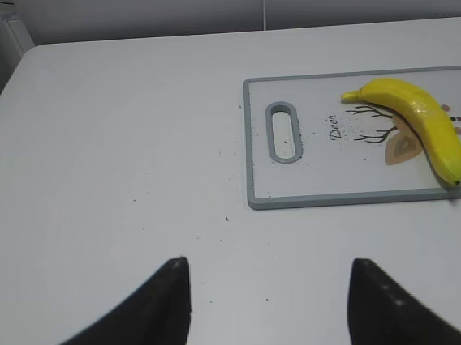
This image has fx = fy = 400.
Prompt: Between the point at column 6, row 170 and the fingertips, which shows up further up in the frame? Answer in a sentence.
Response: The point at column 6, row 170 is further up in the frame.

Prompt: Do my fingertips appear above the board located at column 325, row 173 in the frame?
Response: No.

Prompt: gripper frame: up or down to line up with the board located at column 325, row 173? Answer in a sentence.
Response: For pointing at the board located at column 325, row 173, the required vertical shift in the tool frame is down.

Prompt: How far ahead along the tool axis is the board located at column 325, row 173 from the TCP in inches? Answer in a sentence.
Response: The forward offset of the board located at column 325, row 173 from the gripper's fingertips along the gripper's axis is 12.4 inches.

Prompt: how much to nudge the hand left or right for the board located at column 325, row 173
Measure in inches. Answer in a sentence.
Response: The lateral offset of the board located at column 325, row 173 from the gripper fingertips is 2.6 inches to the right.

